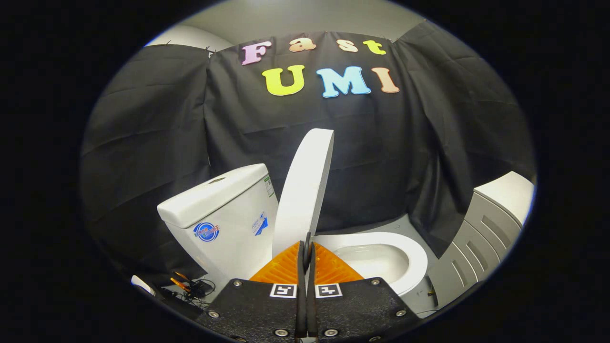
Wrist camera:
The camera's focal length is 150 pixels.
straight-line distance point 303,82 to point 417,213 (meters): 1.496
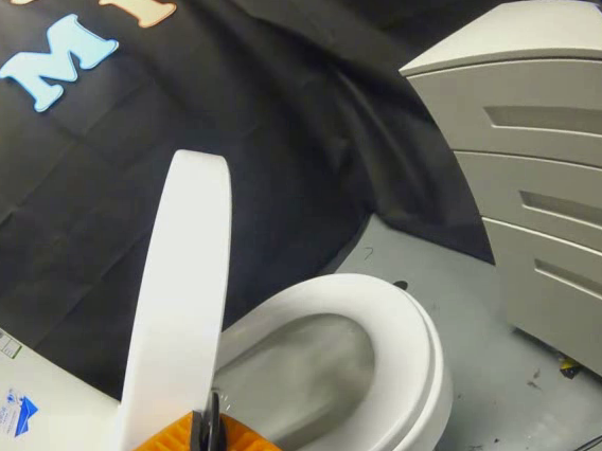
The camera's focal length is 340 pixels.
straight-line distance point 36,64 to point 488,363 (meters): 1.612
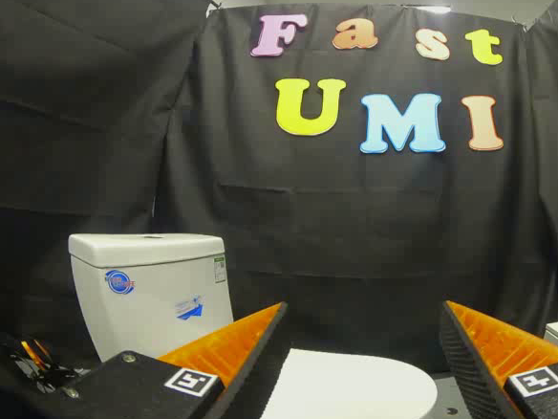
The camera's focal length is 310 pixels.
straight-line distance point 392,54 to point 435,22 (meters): 0.376
